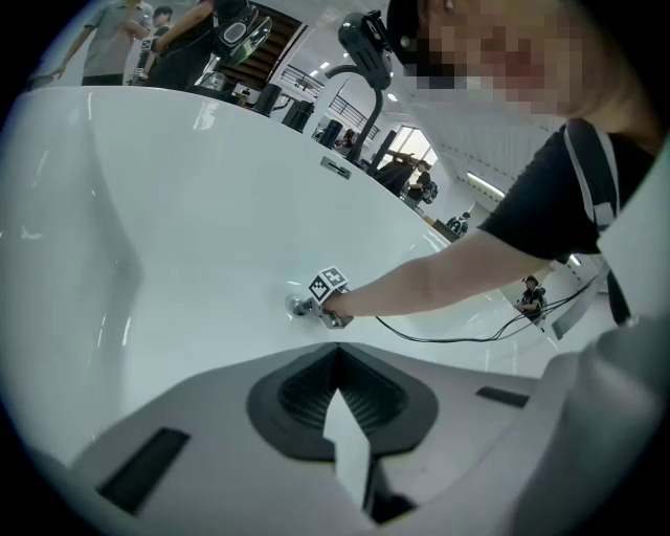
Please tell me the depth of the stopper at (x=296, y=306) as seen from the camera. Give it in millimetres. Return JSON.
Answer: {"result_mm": 544}
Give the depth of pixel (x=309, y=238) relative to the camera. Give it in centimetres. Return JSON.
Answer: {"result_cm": 53.0}
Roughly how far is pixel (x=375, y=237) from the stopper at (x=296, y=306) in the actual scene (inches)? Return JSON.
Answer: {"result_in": 17.6}
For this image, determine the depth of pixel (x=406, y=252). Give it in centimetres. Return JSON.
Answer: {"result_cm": 82.3}
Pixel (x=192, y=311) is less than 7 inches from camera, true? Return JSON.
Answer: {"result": false}
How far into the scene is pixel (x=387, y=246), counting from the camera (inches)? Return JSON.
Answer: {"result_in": 30.6}
